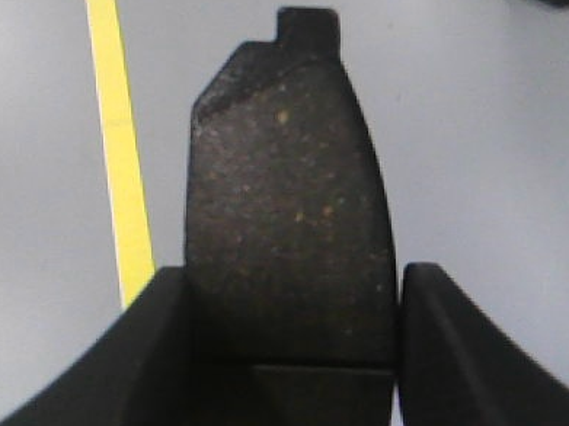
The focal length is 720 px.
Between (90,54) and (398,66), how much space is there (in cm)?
55.7

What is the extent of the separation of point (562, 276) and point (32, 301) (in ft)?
2.606

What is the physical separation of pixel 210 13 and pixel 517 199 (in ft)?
2.142

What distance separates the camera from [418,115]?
125.3 centimetres

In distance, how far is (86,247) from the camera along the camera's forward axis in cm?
110.9

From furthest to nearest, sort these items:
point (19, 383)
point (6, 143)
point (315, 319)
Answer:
point (6, 143) → point (19, 383) → point (315, 319)

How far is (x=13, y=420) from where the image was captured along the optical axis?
0.086 m

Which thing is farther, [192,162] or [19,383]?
[19,383]

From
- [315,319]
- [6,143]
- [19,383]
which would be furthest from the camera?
[6,143]

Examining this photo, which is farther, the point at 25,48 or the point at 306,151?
the point at 25,48

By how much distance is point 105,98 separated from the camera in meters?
1.234

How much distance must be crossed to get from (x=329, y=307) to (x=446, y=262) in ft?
3.396

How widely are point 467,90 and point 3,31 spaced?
849 millimetres

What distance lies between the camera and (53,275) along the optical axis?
1088mm

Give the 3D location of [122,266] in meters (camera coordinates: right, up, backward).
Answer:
(-0.242, -0.079, -1.099)

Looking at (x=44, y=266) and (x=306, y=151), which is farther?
(x=44, y=266)

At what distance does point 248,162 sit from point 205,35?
4.038 ft

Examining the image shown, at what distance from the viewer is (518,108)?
126.9 centimetres

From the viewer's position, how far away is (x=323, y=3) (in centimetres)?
120.4

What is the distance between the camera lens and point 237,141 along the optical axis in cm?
13.2

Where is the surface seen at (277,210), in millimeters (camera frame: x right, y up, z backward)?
(-1, 1, -127)

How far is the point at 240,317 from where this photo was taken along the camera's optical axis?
124 millimetres

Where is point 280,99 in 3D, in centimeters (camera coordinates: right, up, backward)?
(-0.1, 2.1, -13.3)
